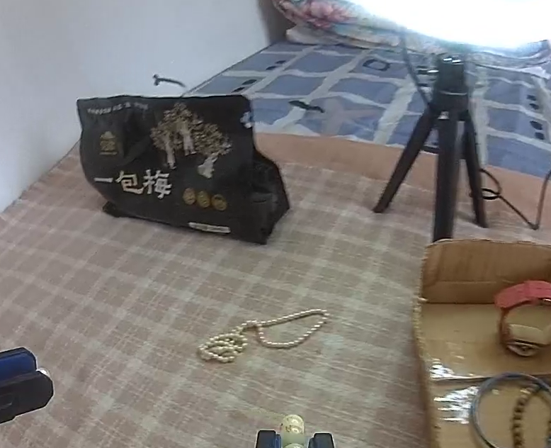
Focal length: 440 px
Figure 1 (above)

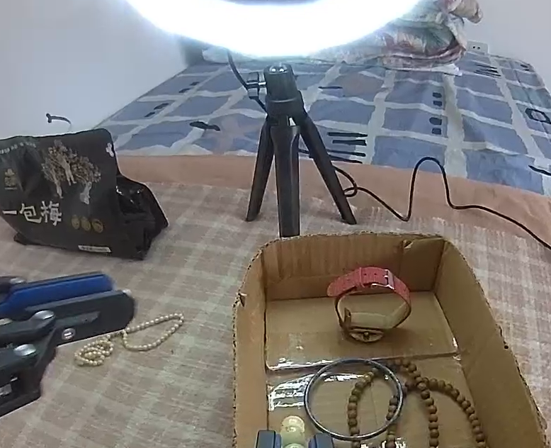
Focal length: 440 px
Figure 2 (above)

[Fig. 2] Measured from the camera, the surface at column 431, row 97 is 89cm away.
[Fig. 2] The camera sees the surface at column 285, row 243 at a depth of 36cm.
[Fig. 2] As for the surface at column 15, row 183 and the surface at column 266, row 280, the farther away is the surface at column 15, row 183.
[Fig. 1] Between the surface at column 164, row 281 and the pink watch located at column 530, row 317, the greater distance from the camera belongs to the surface at column 164, row 281.
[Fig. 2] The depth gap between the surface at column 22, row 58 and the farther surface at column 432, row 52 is 32cm.
